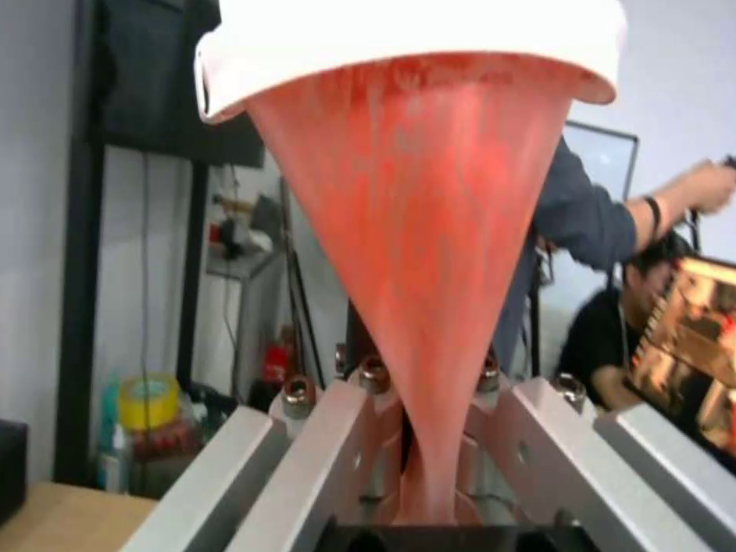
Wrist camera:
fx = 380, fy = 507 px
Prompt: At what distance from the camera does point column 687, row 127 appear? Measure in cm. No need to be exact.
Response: Close to 244 cm.

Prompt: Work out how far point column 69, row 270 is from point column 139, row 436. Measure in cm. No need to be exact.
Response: The distance is about 30 cm.

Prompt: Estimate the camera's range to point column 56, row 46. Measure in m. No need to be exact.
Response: Looks like 0.67 m.

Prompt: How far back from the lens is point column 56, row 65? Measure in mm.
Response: Point column 56, row 65 sits about 672 mm away.

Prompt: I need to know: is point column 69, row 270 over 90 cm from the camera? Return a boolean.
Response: false

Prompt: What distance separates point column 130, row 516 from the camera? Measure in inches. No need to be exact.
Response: Approximately 21 in.

